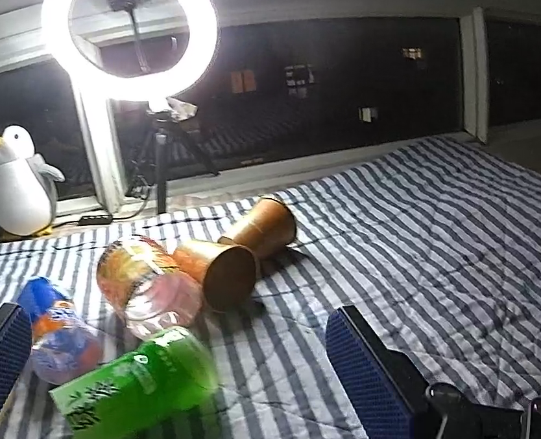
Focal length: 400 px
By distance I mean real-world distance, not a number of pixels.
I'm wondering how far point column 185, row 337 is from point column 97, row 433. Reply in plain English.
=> Point column 185, row 337 lies at a distance from point column 97, row 433 of about 10 centimetres.
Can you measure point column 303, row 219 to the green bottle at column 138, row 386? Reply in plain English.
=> The Euclidean distance from point column 303, row 219 to the green bottle at column 138, row 386 measures 40 centimetres.
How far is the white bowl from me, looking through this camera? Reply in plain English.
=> There isn't a white bowl in this view.
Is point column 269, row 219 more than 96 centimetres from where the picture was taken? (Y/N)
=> N
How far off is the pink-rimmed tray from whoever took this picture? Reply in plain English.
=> I can't spot any pink-rimmed tray.
